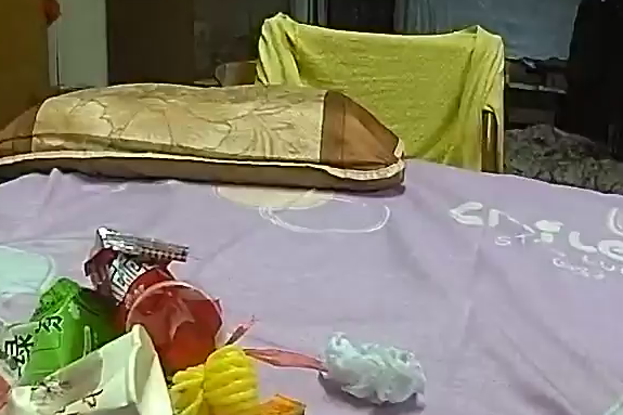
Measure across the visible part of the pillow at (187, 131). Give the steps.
Physical span ≈ 56.0 cm
Endpoints: (9, 122), (399, 142)
Span in the image = √((399 − 9)² + (142 − 122)²) = 391 px
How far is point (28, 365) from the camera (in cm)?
37.1
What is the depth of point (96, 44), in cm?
276.6
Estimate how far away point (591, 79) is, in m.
2.245
